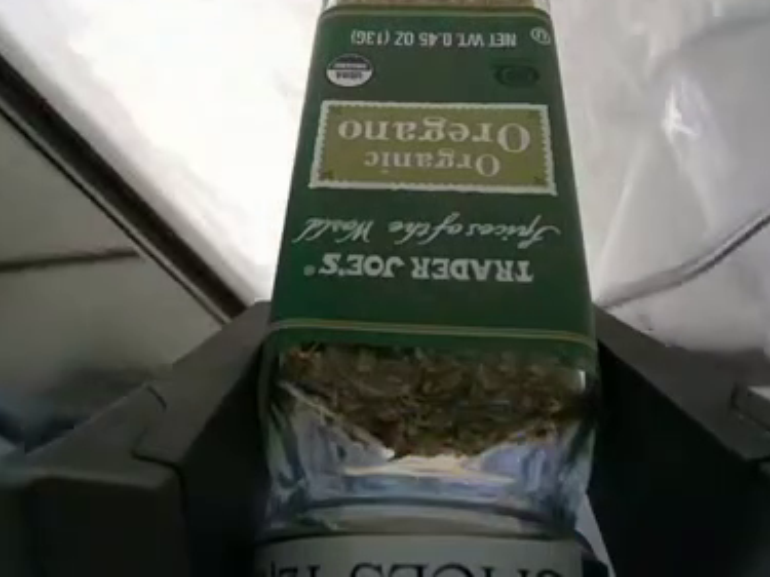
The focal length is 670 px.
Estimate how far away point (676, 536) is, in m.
0.072
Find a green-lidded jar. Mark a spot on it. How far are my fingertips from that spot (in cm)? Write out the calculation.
Where the fingertips would meet: pixel (420, 330), depth ~ 11.0 cm
Green-lidded jar: pixel (428, 354), depth ~ 8.1 cm
Forward = object depth - fingertip depth = 8.1 - 11.0 = -2.9 cm
Right of the fingertips ~ -0.2 cm
Down from the fingertips ~ -0.2 cm
Straight-line distance = sqrt(forward**2 + right**2 + down**2) = sqrt((-2.9)**2 + (-0.2)**2 + (-0.2)**2) = 2.9 cm
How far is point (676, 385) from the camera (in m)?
0.075
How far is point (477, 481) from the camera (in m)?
0.078
